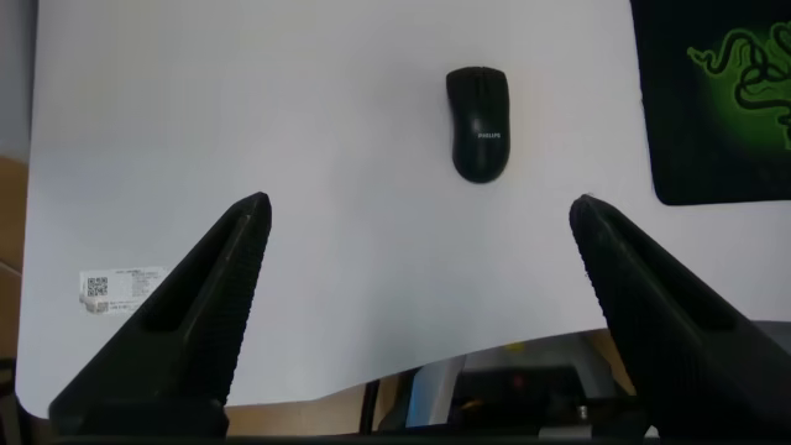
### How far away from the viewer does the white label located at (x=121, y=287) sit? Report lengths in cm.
34.9 cm

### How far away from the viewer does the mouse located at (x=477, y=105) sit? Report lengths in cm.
36.4 cm

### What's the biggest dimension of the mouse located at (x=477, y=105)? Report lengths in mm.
110 mm

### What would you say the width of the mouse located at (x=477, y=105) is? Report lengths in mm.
50 mm

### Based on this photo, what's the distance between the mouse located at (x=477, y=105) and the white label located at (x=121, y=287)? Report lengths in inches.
14.0 in

